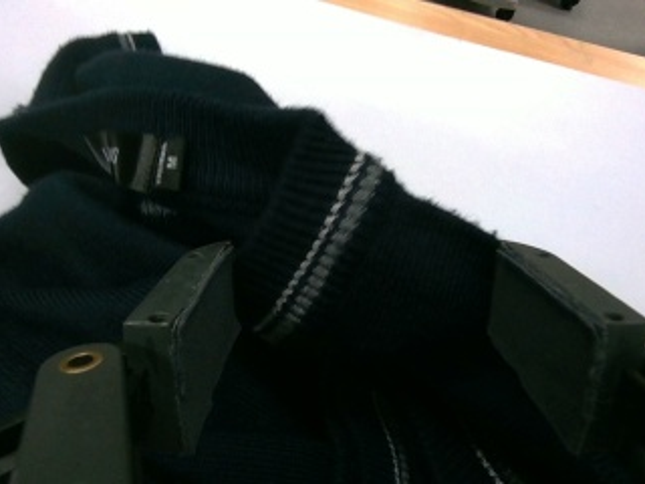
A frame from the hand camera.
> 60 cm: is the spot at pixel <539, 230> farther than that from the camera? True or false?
False
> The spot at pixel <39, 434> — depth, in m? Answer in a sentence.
From the viewpoint of this photo, the spot at pixel <39, 434> is 0.052 m away.
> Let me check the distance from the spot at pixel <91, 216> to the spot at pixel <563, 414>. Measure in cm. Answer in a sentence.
Measured in 3D, the distance from the spot at pixel <91, 216> to the spot at pixel <563, 414> is 13.5 cm.
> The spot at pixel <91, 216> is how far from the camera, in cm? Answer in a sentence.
The depth of the spot at pixel <91, 216> is 13.7 cm.
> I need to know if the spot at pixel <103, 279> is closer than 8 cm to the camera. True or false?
False
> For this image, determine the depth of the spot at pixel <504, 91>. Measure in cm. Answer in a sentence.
The spot at pixel <504, 91> lies at roughly 30.2 cm from the camera.
